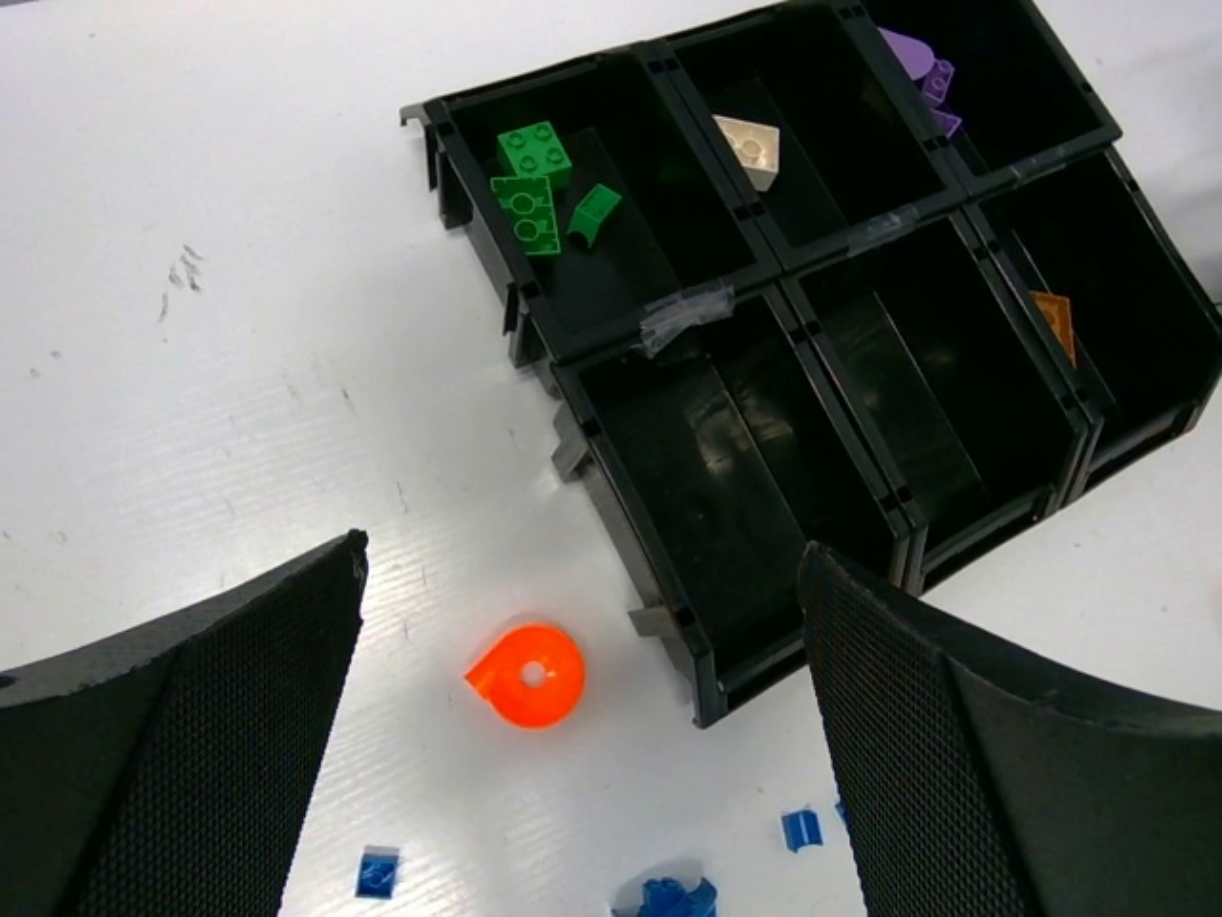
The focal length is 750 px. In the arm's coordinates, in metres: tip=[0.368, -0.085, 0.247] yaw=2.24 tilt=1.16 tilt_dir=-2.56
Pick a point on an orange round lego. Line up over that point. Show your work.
Orange round lego: pixel (531, 677)
Where the gripper would land: (508, 622)
Offset right in the picture ~ 0.012 m
Offset up in the picture ~ -0.026 m
Picture right, in the arm's axes = (cos(yaw), sin(yaw)) = (cos(2.24), sin(2.24)) = (-0.620, 0.784)
Picture up, in the arm's axes = (-sin(yaw), cos(yaw)) = (-0.784, -0.620)
Move = offset right * picture right + offset up * picture up = 0.012 * (-0.620, 0.784) + (-0.026) * (-0.784, -0.620) = (0.013, 0.026) m
Target = tip + move = (0.368, -0.085) + (0.013, 0.026) = (0.381, -0.059) m
Distance to move = sqrt(0.013**2 + 0.026**2) = 0.029 m
Lined up before moving (within 0.02 m)? 0.029 >= 0.02, so no
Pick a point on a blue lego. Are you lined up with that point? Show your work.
Blue lego: pixel (799, 826)
Where the gripper would land: (508, 622)
Offset right in the picture ~ 0.150 m
Offset up in the picture ~ -0.098 m
Picture right, in the arm's axes = (cos(yaw), sin(yaw)) = (cos(2.24), sin(2.24)) = (-0.620, 0.784)
Picture up, in the arm's axes = (-sin(yaw), cos(yaw)) = (-0.784, -0.620)
Move = offset right * picture right + offset up * picture up = 0.150 * (-0.620, 0.784) + (-0.098) * (-0.784, -0.620) = (-0.016, 0.178) m
Target = tip + move = (0.368, -0.085) + (-0.016, 0.178) = (0.352, 0.093) m
Distance to move = sqrt((-0.016)**2 + 0.178**2) = 0.179 m
Lined up (within 0.02 m)? 0.179 >= 0.02, so no
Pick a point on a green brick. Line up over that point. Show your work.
Green brick: pixel (531, 151)
Where the gripper would land: (508, 622)
Offset right in the picture ~ 0.000 m
Offset up in the picture ~ 0.253 m
Picture right, in the arm's axes = (cos(yaw), sin(yaw)) = (cos(2.24), sin(2.24)) = (-0.620, 0.784)
Picture up, in the arm's axes = (-sin(yaw), cos(yaw)) = (-0.784, -0.620)
Move = offset right * picture right + offset up * picture up = 0.000 * (-0.620, 0.784) + 0.253 * (-0.784, -0.620) = (-0.198, -0.157) m
Target = tip + move = (0.368, -0.085) + (-0.198, -0.157) = (0.170, -0.242) m
Distance to move = sqrt((-0.198)**2 + (-0.157)**2) = 0.253 m
Lined up before moving (within 0.02 m)? 0.253 >= 0.02, so no
